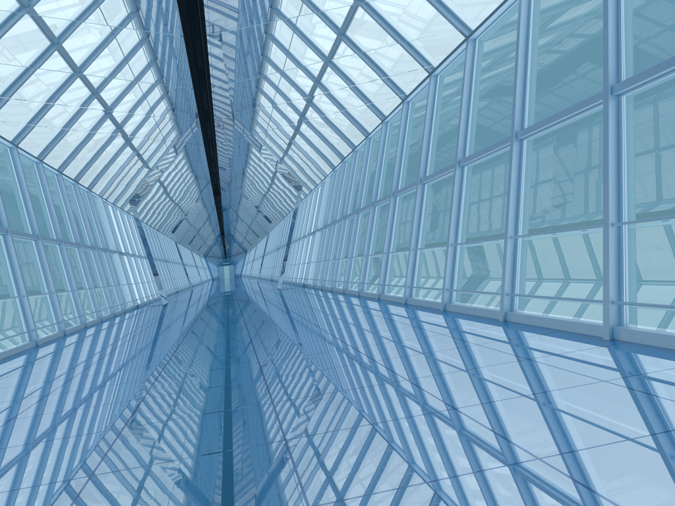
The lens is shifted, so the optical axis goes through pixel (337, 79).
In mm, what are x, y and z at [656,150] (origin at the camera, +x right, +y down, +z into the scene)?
(25361, 5671, 44318)

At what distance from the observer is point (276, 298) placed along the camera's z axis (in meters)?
17.1

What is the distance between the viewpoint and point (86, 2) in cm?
580

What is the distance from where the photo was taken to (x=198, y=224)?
3254cm

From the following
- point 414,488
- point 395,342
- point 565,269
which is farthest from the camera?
point 565,269

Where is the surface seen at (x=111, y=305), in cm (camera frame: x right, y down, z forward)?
(-741, 743, 1832)

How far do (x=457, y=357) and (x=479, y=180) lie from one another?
97.3 ft

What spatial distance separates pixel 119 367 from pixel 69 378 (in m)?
0.57

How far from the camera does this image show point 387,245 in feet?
41.5

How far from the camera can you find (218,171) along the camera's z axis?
1600 centimetres

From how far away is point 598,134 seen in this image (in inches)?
1686

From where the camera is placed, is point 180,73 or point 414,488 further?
point 180,73

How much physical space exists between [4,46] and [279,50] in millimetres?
3530

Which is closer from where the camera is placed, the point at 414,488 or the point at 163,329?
the point at 414,488

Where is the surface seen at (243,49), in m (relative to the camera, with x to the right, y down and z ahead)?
(-1.22, -0.39, 7.25)

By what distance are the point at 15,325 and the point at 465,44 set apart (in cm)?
2314

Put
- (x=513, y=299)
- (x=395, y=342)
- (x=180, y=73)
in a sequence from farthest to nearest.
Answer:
(x=180, y=73) > (x=513, y=299) > (x=395, y=342)

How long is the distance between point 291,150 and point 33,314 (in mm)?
16037

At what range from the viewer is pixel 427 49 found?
1001 cm

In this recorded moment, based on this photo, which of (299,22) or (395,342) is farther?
(299,22)

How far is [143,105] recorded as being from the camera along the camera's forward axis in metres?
9.34

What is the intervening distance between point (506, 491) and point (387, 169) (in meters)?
28.6

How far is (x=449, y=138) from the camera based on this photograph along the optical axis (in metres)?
34.0
